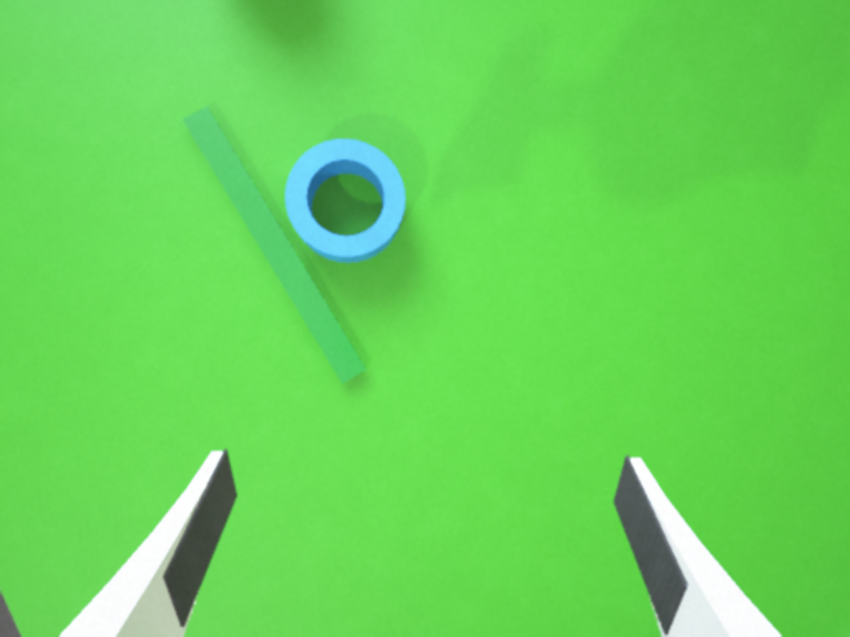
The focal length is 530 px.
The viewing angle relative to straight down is 6°.
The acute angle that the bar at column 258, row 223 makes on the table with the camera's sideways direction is 59°.
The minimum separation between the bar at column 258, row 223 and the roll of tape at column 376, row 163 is 0.5 cm.
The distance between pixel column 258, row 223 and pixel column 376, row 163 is 5.8 cm.
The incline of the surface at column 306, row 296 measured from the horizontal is 1°.
